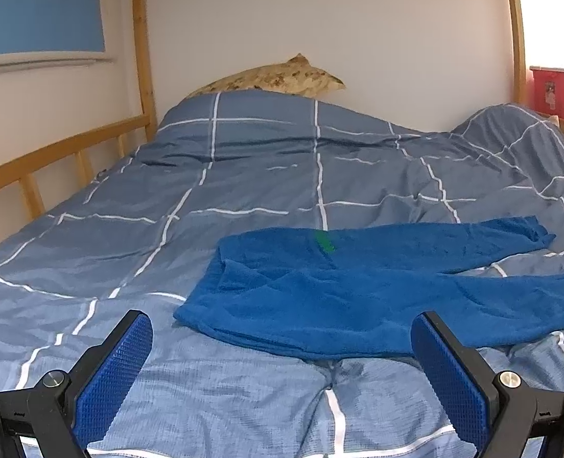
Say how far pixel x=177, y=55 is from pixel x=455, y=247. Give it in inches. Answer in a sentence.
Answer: distance from pixel x=177, y=55 to pixel x=455, y=247 is roughly 56.9 inches
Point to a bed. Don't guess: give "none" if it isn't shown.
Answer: x=234, y=194
